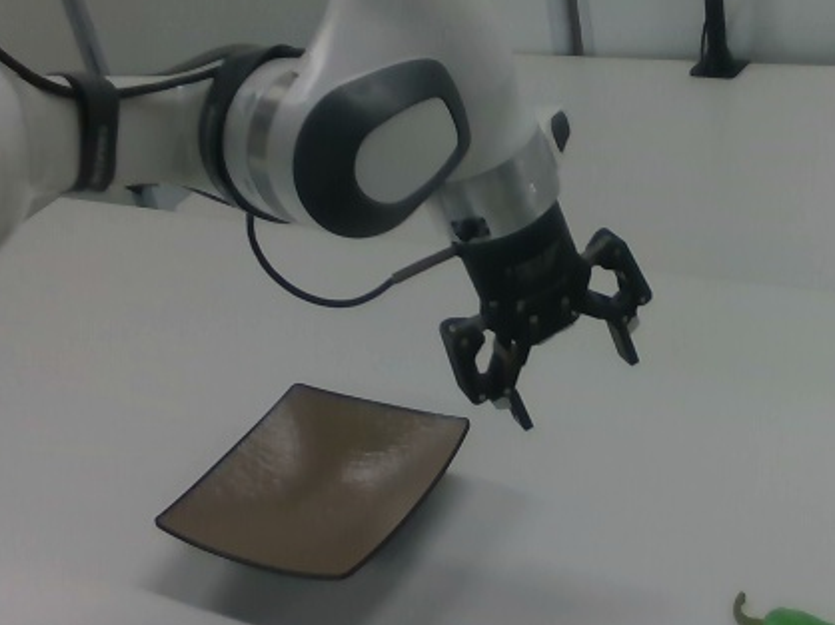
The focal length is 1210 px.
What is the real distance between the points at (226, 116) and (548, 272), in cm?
22.5
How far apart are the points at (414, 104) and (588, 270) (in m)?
0.22
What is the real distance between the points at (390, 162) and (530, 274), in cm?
15.6
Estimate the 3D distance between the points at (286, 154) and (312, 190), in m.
0.02
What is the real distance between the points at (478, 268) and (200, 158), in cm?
18.6
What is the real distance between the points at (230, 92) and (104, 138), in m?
0.07
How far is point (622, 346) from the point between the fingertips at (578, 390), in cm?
4.6
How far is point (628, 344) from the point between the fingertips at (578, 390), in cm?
5.1
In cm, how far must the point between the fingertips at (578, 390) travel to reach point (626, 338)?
5.3
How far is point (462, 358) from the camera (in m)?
0.82
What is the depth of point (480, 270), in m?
0.79
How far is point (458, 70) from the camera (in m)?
0.69
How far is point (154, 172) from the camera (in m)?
0.70
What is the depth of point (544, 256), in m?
0.79
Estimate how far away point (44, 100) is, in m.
0.63
